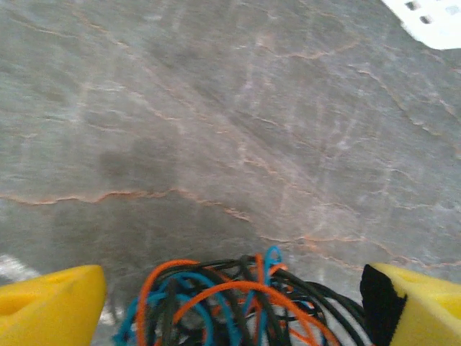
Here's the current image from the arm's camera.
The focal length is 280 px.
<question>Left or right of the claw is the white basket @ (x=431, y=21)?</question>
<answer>right</answer>
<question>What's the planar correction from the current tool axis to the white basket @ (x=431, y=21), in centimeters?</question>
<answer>right 10.8 cm / up 8.0 cm</answer>
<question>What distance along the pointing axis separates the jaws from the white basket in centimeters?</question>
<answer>10.6 cm</answer>
